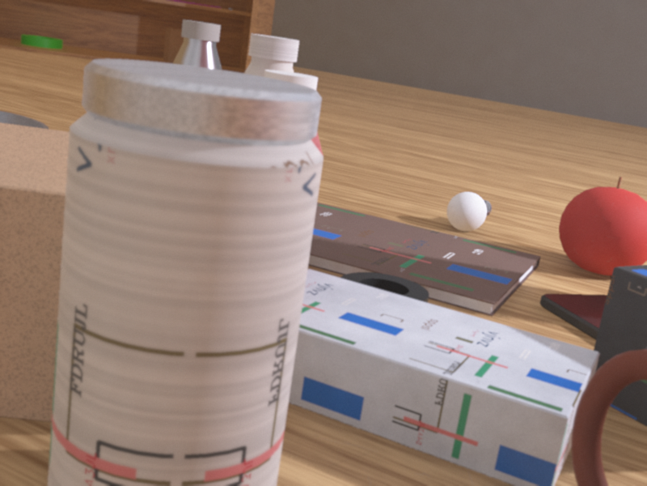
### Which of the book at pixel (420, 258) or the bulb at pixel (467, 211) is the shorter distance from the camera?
the book

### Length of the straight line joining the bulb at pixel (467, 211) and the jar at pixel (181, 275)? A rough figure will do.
approximately 570 millimetres

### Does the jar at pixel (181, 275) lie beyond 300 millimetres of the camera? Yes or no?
no

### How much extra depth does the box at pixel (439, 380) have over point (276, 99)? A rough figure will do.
approximately 118 millimetres

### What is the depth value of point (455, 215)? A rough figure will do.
approximately 766 millimetres

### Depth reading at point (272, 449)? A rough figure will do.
approximately 259 millimetres

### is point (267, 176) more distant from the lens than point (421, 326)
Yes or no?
no

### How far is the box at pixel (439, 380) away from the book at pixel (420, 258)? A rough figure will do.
approximately 290 millimetres

